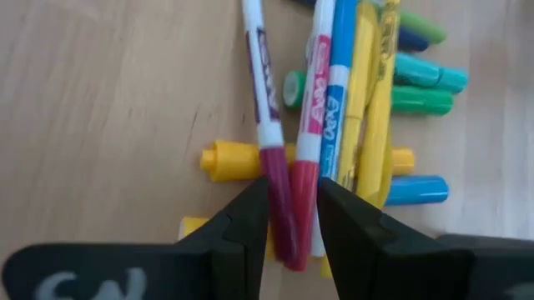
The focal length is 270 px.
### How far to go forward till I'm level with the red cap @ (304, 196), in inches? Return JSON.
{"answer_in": 0.2}

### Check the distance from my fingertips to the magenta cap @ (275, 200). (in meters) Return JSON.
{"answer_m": 0.007}

